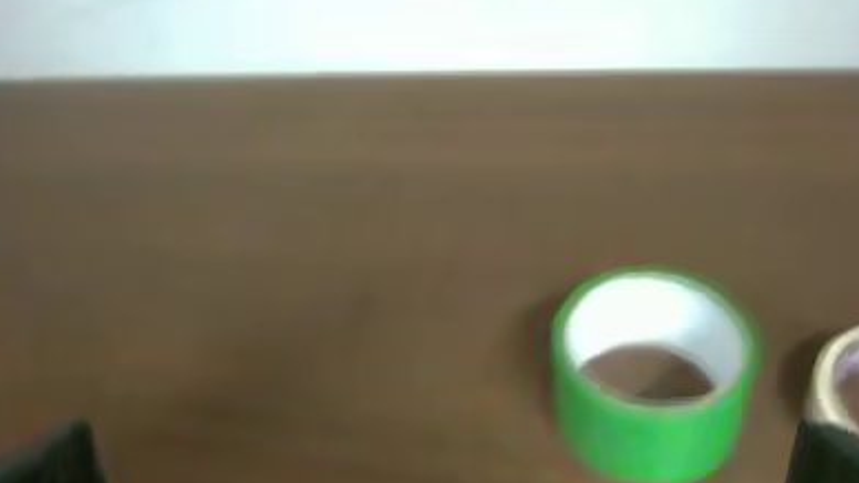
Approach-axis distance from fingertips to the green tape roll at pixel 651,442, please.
6.3in
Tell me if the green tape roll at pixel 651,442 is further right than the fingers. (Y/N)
Y
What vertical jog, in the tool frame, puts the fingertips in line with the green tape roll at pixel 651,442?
5.9in down
